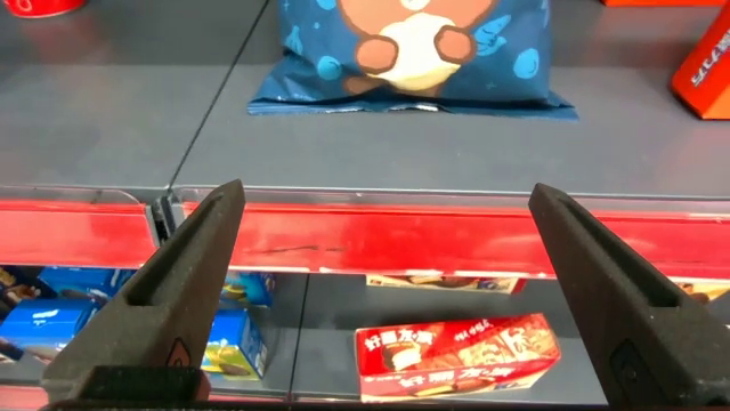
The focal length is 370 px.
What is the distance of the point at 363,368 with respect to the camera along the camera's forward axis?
1.426 ft

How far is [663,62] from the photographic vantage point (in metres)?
0.288

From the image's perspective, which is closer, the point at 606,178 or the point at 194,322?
the point at 194,322

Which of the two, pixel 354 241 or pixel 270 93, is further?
pixel 270 93

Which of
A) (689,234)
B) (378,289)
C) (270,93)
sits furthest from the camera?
(378,289)

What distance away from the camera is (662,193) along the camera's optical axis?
198 millimetres

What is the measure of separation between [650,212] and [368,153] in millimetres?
154

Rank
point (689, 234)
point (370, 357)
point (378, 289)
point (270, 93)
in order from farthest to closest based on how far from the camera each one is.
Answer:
point (378, 289)
point (370, 357)
point (270, 93)
point (689, 234)

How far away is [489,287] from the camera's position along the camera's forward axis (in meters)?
0.596

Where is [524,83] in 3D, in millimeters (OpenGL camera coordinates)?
(96, 72, -221)

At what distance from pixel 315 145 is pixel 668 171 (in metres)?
0.204

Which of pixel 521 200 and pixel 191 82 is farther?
pixel 191 82

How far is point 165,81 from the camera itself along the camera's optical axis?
0.274 meters

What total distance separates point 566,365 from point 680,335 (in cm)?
55.4

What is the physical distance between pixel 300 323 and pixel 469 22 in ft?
1.615

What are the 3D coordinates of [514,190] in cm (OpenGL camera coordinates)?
(8.3, 0.8, -20.3)

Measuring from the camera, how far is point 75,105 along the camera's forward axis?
0.260 meters

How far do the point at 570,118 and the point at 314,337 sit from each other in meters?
0.459

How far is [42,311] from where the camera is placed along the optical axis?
0.452 meters

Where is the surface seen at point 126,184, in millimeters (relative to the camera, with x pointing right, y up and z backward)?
(-135, 12, -210)

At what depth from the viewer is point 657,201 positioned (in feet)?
0.633

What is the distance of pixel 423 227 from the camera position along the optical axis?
7.92 inches

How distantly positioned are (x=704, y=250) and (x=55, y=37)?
1.658 ft
